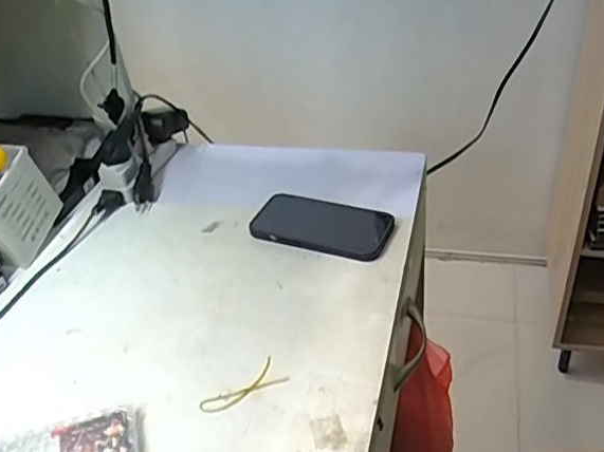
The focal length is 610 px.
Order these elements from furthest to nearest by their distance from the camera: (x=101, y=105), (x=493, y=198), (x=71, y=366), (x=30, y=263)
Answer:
1. (x=493, y=198)
2. (x=101, y=105)
3. (x=30, y=263)
4. (x=71, y=366)

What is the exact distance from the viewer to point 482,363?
4.785ft

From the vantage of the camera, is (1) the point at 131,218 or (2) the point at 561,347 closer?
(1) the point at 131,218

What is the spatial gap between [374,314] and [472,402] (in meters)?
0.989

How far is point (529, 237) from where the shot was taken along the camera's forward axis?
1626 mm

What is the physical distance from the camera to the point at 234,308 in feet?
1.993

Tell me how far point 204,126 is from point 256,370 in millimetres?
1726

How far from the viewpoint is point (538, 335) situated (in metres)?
1.520

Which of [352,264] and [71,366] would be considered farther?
[352,264]

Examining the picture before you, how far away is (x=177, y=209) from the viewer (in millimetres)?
756

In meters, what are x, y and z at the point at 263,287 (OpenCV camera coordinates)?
(-0.039, 0.063, 0.626)

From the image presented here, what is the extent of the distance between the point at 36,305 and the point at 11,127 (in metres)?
0.349

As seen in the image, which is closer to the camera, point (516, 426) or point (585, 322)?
point (585, 322)

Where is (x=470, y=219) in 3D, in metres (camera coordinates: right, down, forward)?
(0.457, -0.019, 1.646)

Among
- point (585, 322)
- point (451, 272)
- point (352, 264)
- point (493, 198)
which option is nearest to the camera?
point (352, 264)

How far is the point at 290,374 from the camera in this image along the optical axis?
52.0 centimetres

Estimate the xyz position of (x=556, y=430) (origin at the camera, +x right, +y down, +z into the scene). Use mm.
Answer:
(595, 478, 1409)

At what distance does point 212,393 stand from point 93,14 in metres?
0.445

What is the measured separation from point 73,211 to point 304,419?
0.445 meters

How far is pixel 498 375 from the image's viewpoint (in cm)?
144.3

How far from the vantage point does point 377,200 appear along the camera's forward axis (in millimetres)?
791

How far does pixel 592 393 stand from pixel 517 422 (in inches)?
7.20

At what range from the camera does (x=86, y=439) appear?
467 millimetres
